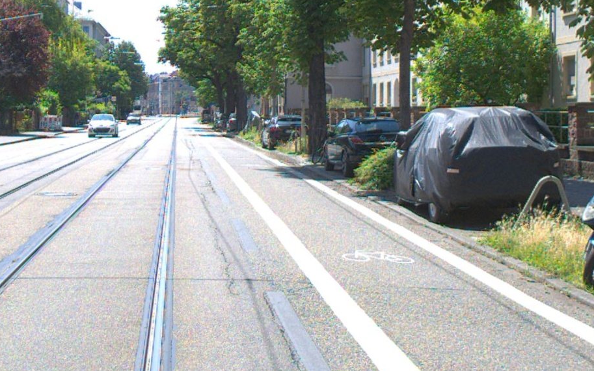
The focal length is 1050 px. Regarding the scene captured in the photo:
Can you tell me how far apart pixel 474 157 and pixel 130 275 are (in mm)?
6912

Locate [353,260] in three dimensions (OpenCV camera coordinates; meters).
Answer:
(0.62, 0.78, 11.81)

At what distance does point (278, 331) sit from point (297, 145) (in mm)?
32433

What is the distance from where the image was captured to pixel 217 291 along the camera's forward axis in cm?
926

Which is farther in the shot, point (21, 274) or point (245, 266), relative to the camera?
point (245, 266)

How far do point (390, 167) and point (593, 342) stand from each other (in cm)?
1468

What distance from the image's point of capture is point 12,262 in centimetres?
1079

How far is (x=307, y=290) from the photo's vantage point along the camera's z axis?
31.5 feet

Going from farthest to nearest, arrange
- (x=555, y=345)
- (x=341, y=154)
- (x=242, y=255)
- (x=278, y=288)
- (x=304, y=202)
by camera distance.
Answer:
(x=341, y=154) > (x=304, y=202) > (x=242, y=255) > (x=278, y=288) > (x=555, y=345)

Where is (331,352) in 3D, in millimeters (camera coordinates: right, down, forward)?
(223, 1049, 7081)

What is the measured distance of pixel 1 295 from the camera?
879 centimetres

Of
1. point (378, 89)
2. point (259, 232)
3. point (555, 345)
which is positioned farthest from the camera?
point (378, 89)

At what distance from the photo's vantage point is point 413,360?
6945 millimetres

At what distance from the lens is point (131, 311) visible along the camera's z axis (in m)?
8.17

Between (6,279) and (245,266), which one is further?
(245,266)

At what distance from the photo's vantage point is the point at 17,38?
67.3 m

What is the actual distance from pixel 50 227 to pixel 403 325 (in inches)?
285

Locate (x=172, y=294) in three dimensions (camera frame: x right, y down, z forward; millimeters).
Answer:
(-1093, 909, 9211)

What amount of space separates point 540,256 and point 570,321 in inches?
114

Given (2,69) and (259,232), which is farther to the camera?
(2,69)

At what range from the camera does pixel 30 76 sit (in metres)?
67.2

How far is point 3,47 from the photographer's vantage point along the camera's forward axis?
218 feet

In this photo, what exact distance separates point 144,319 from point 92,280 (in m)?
1.94
